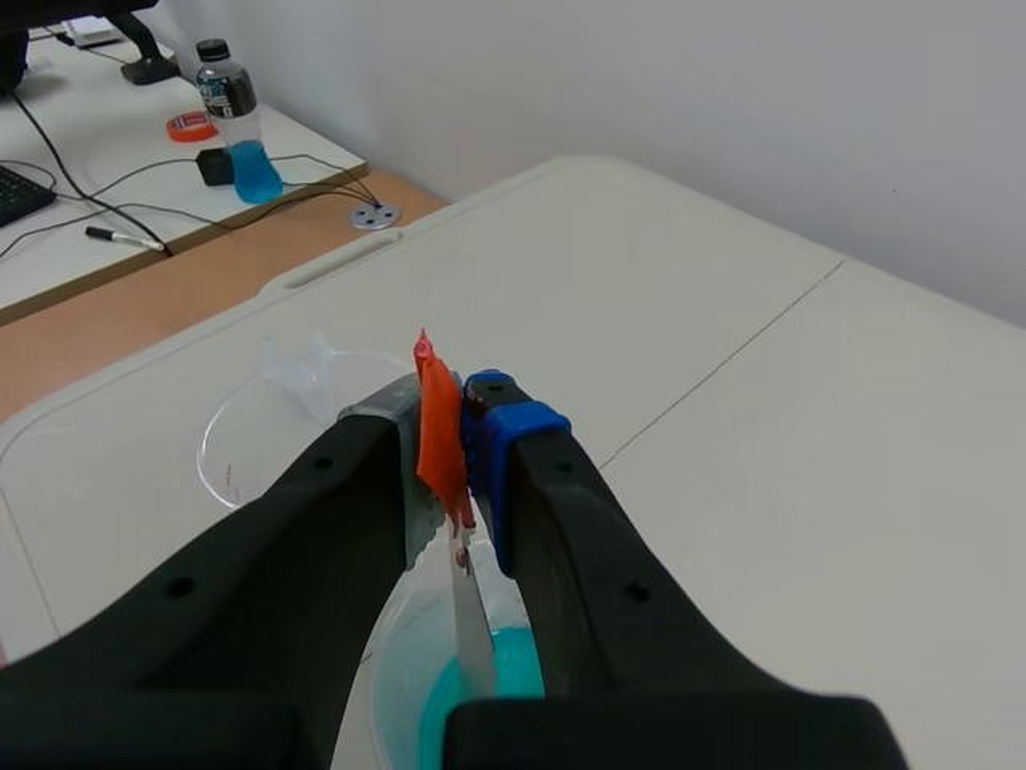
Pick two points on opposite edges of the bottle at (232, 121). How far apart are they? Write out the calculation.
Actual span ≈ 5.8 cm
Edge pixels: (218, 127), (257, 113)
Span in the image = sqrt((257 - 218)^2 + (127 - 113)^2) = 41 px
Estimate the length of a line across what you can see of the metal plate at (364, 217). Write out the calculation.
Actual span ≈ 7.7 cm
Edge pixels: (348, 217), (399, 217)
Span in the image = 399 - 348 = 51 px
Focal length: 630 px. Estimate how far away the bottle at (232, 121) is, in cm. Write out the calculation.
Distance from the camera = focal length * actual span / span in the image = 630 * 5.8 / 41 = 89.1 cm
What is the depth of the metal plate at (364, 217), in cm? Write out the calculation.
Distance from the camera = focal length * actual span / span in the image = 630 * 7.7 / 51 = 95.1 cm
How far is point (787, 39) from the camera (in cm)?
48.7
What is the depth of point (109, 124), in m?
1.151
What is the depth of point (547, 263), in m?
0.479
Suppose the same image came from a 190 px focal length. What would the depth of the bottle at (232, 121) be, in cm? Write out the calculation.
Distance from the camera = focal length * actual span / span in the image = 190 * 5.8 / 41 = 26.9 cm
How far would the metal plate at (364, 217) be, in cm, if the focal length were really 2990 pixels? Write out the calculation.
Distance from the camera = focal length * actual span / span in the image = 2990 * 7.7 / 51 = 451.4 cm
